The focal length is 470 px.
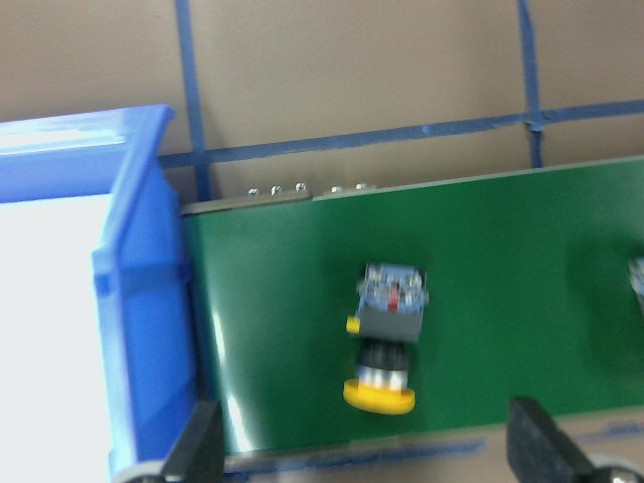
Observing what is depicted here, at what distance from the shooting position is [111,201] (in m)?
0.23

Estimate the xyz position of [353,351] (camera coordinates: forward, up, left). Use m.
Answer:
(0.270, -0.063, -0.017)

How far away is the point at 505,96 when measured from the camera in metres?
0.34

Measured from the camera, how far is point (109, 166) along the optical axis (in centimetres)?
28.8

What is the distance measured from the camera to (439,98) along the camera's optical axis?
34.2 cm

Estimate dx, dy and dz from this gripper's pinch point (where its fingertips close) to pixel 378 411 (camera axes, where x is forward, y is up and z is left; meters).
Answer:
(0.110, -0.040, -0.019)

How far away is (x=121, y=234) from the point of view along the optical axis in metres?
0.22

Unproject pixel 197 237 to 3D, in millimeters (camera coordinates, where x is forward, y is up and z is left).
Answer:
(272, 3, 74)

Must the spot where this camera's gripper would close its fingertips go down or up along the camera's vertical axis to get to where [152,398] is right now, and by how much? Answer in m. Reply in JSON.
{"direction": "down", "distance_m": 0.022}

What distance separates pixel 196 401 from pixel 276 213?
13.7 cm

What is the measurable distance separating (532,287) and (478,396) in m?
0.07

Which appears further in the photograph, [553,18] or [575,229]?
[553,18]

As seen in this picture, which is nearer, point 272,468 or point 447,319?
point 447,319

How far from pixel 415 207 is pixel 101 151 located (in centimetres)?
18.8

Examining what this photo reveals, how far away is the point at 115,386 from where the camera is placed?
0.687 feet

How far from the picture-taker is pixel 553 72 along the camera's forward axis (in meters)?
0.34

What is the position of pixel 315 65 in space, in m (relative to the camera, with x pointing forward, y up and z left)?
(0.343, 0.130, 0.007)

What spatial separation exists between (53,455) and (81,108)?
0.811ft

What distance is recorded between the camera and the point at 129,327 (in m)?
0.22

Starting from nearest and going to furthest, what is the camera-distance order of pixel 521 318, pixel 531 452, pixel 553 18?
pixel 531 452, pixel 521 318, pixel 553 18

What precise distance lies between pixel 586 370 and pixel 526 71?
21.1 centimetres

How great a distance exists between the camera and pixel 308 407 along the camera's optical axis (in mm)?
271

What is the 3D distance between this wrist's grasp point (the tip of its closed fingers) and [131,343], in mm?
119

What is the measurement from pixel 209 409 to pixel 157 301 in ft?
0.44

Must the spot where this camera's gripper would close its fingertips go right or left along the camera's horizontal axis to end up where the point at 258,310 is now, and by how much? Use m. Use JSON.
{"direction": "left", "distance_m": 0.051}

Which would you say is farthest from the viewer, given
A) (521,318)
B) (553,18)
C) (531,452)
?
(553,18)
